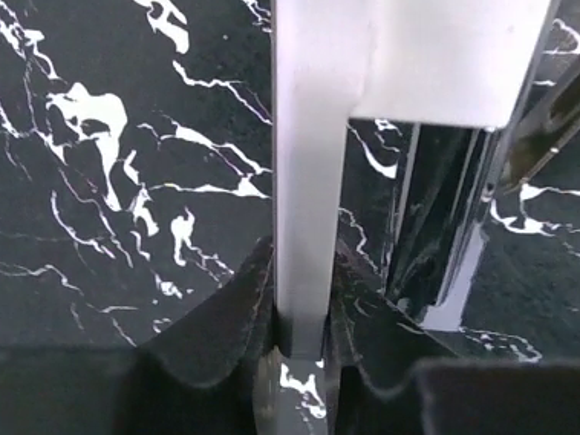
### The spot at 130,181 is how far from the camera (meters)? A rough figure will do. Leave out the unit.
0.25

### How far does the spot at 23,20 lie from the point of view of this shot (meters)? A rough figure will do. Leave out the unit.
0.26

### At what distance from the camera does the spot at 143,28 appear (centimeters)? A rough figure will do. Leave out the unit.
24

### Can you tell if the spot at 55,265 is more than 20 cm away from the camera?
Yes.

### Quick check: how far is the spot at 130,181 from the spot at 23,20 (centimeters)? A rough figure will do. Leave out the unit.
9

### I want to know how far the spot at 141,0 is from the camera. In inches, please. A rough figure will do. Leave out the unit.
9

